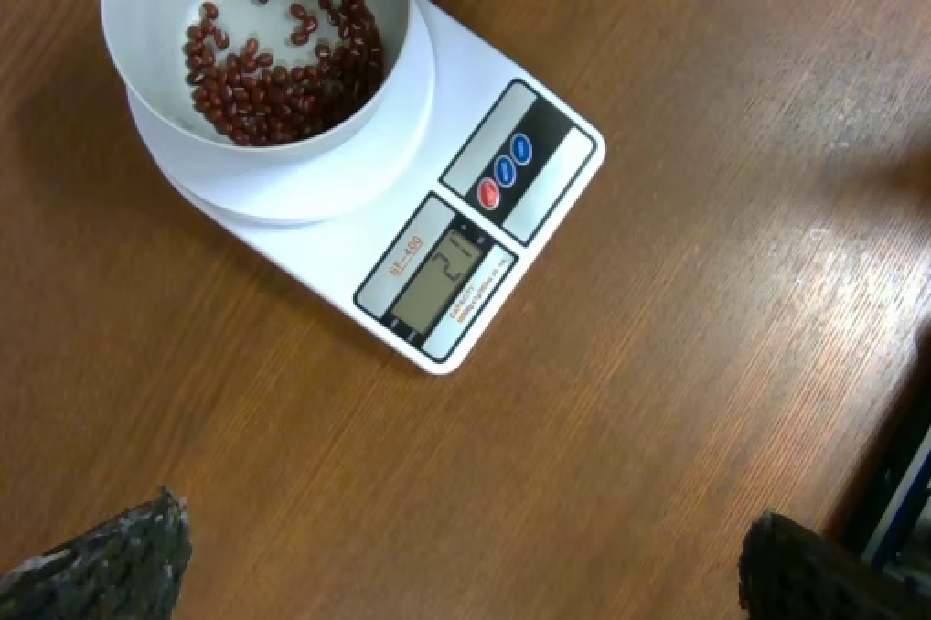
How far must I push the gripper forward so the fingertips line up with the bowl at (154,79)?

Around 19.6 cm forward.

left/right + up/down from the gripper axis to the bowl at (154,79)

The gripper should go 13.3 cm to the left and 5.8 cm up.

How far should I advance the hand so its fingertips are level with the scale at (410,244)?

About 21.2 cm.

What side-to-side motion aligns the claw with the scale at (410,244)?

Just about 3.1 cm to the left.

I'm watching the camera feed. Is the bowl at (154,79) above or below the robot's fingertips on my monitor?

In the shot, the bowl at (154,79) is above the robot's fingertips.

